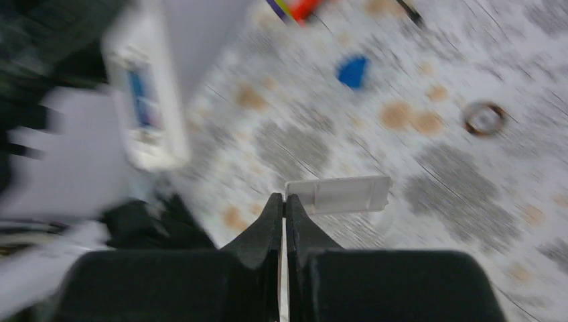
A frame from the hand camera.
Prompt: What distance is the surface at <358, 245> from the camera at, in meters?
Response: It's about 0.367 meters away.

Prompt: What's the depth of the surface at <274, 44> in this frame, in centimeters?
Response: The surface at <274, 44> sits about 53.0 centimeters away.

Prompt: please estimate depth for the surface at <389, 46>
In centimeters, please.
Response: Estimated at 40.4 centimeters.

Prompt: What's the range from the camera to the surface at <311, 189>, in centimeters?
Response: Maybe 14.8 centimeters.

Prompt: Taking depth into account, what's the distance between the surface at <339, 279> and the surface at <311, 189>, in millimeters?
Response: Approximately 116 millimeters.

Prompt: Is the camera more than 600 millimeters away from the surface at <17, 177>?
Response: Nope

